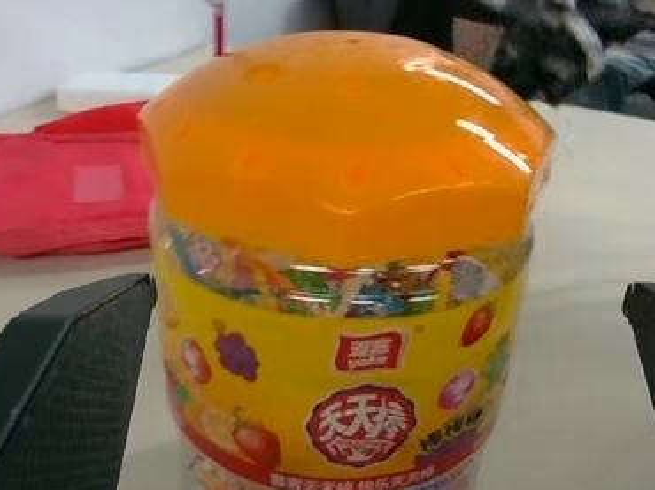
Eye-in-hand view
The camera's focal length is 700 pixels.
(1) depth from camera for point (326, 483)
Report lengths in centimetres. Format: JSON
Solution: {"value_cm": 22.1}
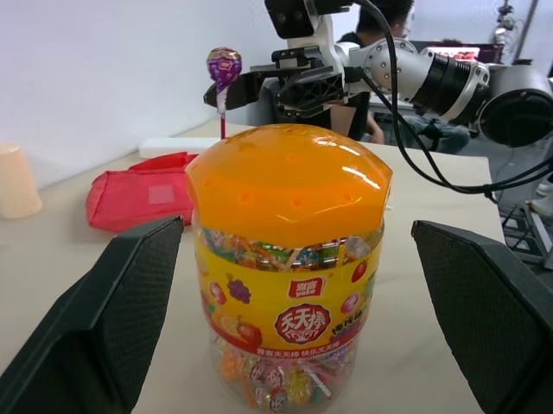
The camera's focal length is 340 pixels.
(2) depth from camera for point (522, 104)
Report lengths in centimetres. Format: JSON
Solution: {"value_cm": 31.5}
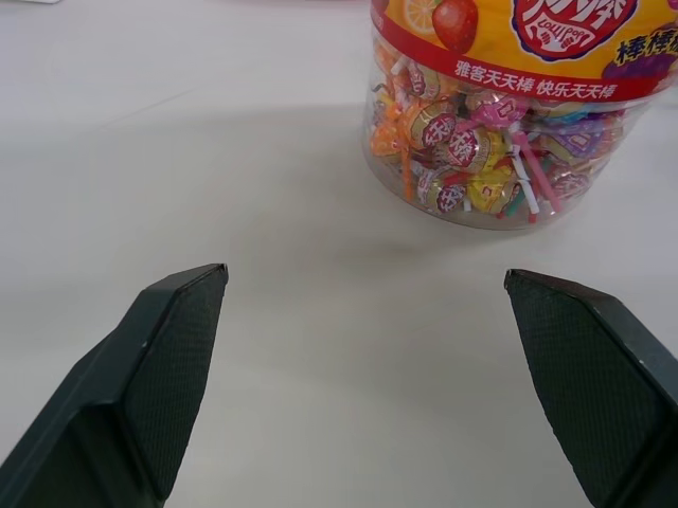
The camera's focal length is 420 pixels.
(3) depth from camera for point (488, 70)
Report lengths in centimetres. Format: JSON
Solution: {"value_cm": 14.5}
